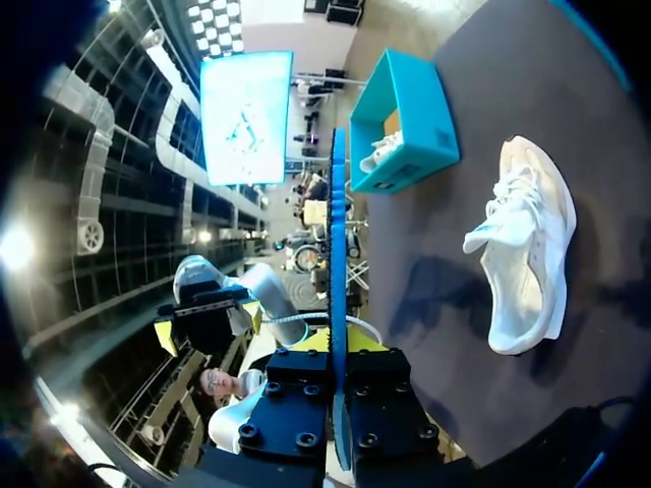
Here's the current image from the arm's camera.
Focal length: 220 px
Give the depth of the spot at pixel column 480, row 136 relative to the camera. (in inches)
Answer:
The depth is 11.8 inches.
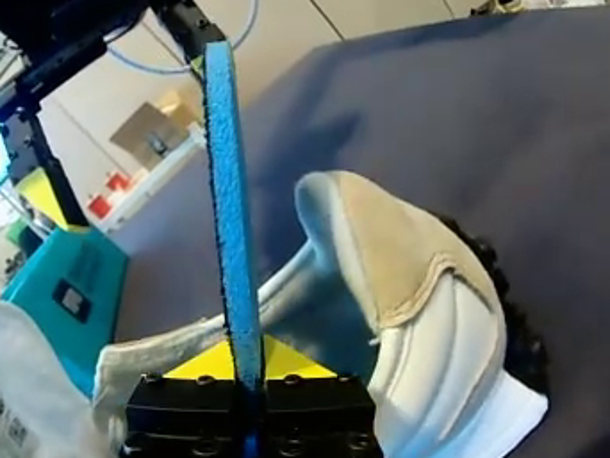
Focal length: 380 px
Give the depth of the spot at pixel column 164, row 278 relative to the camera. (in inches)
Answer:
The depth is 18.3 inches.
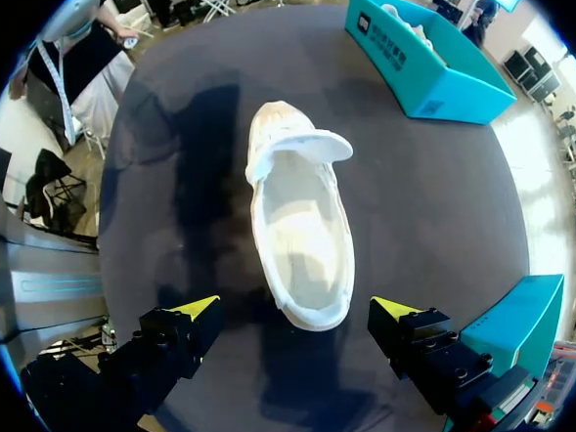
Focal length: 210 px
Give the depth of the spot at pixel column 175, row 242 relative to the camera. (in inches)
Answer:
The depth is 10.9 inches.
